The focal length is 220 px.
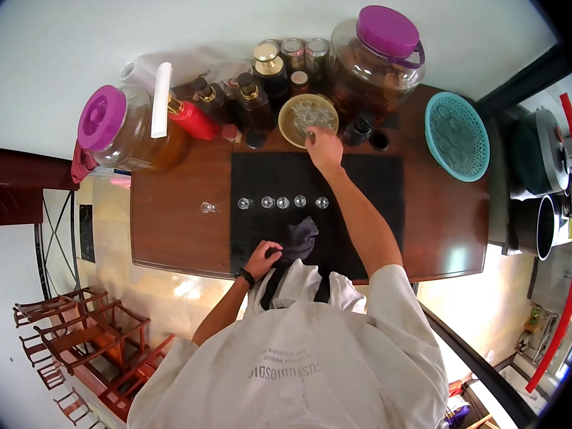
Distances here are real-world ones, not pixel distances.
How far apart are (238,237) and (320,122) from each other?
1.368ft

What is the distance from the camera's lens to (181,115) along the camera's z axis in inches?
18.69

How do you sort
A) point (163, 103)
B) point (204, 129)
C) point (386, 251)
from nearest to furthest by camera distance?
point (386, 251) < point (163, 103) < point (204, 129)

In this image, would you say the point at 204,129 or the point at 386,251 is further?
the point at 204,129

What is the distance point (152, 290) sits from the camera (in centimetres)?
148.8

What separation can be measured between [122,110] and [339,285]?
2.122ft

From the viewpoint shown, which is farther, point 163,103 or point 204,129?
point 204,129

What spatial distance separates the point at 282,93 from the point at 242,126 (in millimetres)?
168

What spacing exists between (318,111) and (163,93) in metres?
0.413

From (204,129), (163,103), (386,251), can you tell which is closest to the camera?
(386,251)

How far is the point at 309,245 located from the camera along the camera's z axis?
609 millimetres

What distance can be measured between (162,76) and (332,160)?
1.455 ft

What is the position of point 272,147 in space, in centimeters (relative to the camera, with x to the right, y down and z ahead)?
(-3.9, -20.0, 64.1)

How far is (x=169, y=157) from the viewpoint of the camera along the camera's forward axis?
585 mm

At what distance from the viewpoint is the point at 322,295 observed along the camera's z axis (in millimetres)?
427

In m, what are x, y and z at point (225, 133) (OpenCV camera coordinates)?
(-0.164, -0.227, 0.568)

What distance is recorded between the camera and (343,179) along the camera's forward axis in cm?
44.5

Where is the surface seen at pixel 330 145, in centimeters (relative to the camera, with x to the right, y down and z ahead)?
(10.0, -15.1, 46.5)

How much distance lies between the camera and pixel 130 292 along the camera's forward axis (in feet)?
4.804

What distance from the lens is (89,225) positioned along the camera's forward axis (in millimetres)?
1542

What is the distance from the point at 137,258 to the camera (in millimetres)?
679

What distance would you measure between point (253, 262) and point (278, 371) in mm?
357
